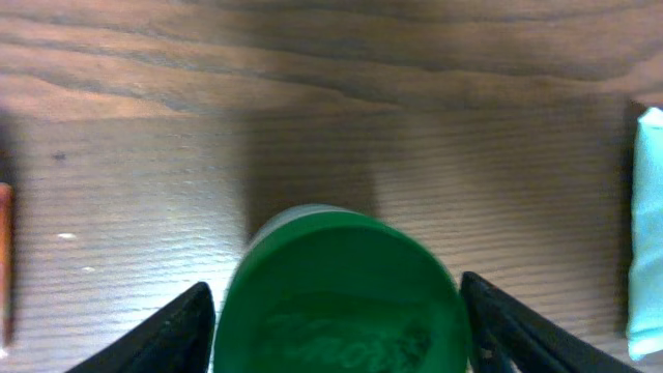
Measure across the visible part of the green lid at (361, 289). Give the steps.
Actual size ≈ 5.7 cm
Edges: (229, 289), (455, 289)
Size in the image = 455 - 229 = 226 px
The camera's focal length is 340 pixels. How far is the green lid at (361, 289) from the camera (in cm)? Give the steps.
Depth = focal length * actual size / size in the image = 340 * 5.7 / 226 = 8.6 cm
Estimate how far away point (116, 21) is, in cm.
15.5
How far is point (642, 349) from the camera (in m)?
0.18
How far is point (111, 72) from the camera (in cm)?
15.4
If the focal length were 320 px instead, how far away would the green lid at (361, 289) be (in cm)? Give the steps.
Depth = focal length * actual size / size in the image = 320 * 5.7 / 226 = 8.1 cm
